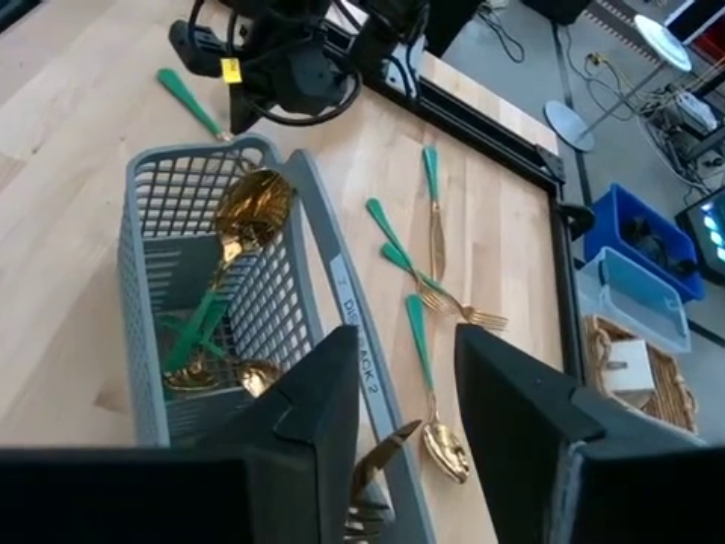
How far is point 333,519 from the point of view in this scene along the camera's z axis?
75 mm

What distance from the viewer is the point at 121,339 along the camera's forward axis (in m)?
0.39

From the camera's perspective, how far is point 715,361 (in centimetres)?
247.9

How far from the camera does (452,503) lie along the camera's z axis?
1.481ft

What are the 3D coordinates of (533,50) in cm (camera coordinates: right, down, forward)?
(117.9, -152.3, 336.1)

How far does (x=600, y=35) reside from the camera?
418.3cm

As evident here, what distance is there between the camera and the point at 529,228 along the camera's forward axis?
28.91 inches

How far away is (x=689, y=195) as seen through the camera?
3.39m

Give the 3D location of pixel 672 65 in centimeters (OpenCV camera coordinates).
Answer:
(159.3, -105.9, 250.1)

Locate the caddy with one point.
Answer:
[219, 287]

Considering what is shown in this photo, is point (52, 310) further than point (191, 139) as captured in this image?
No

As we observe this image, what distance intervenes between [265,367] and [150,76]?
15.42 inches

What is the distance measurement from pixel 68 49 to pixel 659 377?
6.648ft

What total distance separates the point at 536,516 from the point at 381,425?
171 mm

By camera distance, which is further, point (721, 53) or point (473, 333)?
point (721, 53)

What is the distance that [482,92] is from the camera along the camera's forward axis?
2.824ft

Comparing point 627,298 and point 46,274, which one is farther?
point 627,298

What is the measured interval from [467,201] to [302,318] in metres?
0.45
